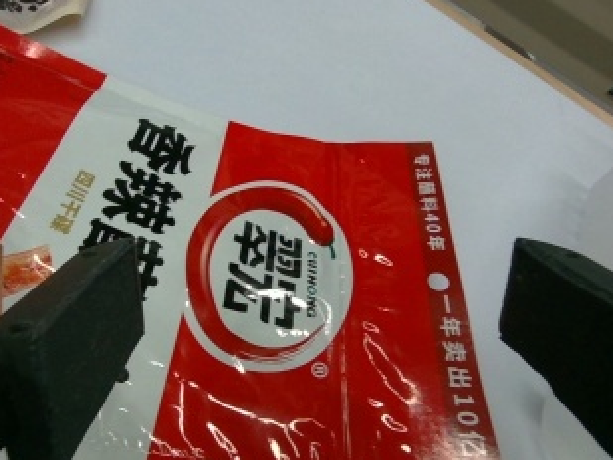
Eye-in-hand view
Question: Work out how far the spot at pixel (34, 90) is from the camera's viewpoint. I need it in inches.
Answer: Its depth is about 6.0 inches.

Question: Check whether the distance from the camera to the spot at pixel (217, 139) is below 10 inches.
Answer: yes

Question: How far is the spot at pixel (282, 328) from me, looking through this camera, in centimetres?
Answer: Roughly 14.8 centimetres.

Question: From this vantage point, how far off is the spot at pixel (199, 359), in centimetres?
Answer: Maybe 13.3 centimetres.

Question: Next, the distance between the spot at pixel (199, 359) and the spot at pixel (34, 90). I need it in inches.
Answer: Somewhere around 4.5 inches.

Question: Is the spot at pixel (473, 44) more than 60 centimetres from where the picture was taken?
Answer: no

